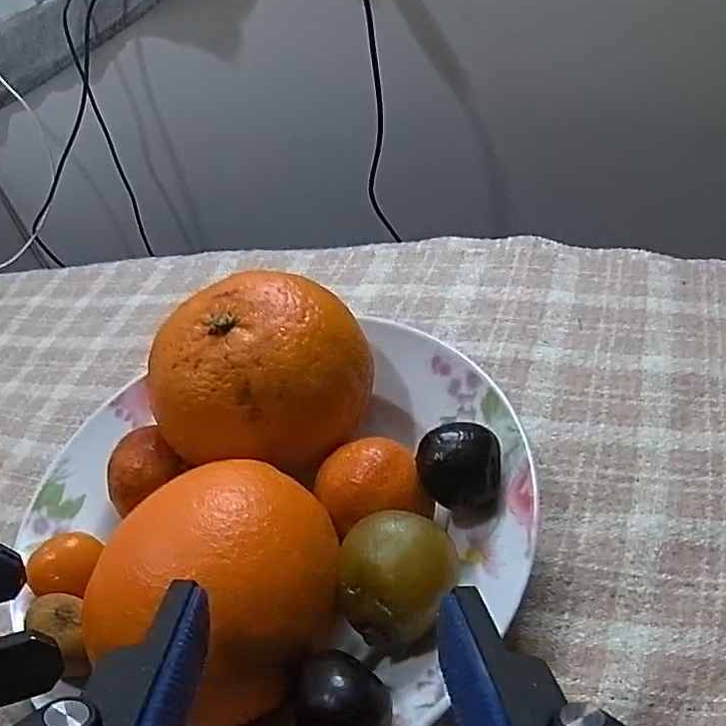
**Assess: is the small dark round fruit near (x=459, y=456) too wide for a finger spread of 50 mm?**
no

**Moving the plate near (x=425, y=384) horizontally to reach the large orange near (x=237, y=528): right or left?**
left

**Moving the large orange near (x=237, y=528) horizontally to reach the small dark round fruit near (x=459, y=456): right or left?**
right

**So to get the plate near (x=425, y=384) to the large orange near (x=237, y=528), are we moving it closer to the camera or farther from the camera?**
closer

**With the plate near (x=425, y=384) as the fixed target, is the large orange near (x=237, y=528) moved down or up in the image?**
up

